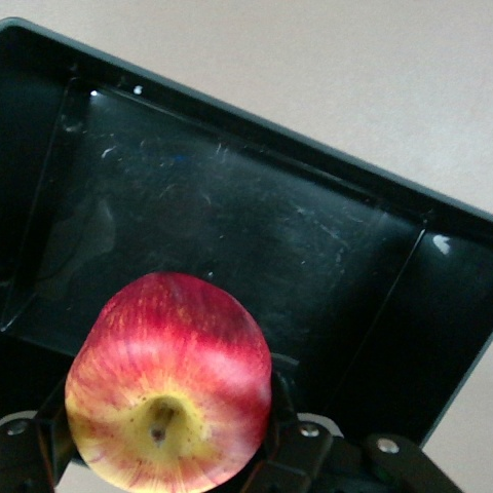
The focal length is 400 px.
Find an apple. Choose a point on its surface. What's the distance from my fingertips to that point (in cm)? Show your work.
Where the fingertips would meet: pixel (173, 401), depth ≈ 16.4 cm
Apple: pixel (168, 380), depth ≈ 11.3 cm
Forward = object depth - fingertip depth = 11.3 - 16.4 = -5.1 cm
Right of the fingertips ≈ 0.2 cm
Down from the fingertips ≈ -2.5 cm
Straight-line distance = √(forward² + right² + down²) = √((-5.1)² + 0.2² + (-2.5)²) = 5.7 cm
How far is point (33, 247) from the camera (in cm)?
31.9
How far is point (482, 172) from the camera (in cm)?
30.9
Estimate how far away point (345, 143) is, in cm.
30.2
